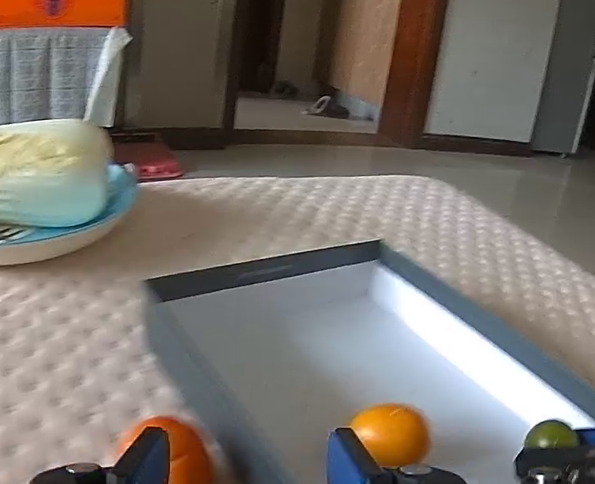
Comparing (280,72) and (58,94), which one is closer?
(58,94)

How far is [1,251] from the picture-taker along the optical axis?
363 mm

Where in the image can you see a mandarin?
(181,461)

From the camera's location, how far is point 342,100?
3.52 m

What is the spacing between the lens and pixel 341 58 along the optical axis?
3480mm

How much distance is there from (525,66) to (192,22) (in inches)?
72.85

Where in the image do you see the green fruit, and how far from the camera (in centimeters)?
(551, 435), 23.8 centimeters

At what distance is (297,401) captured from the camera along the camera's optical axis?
0.30 m

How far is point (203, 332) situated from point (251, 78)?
11.148 feet

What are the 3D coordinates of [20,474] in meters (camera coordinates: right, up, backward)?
(-0.123, -0.102, -0.227)

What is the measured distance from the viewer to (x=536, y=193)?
2.64 m

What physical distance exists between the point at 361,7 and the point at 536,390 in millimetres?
3304

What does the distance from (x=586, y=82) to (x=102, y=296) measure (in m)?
3.65

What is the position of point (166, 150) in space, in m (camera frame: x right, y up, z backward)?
(-0.463, 0.334, -2.072)

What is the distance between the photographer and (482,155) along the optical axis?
121.96 inches

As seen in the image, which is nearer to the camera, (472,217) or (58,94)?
(472,217)

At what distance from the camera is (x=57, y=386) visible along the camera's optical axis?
0.29 m

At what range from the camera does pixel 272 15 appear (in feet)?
11.42

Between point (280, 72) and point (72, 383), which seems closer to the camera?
point (72, 383)
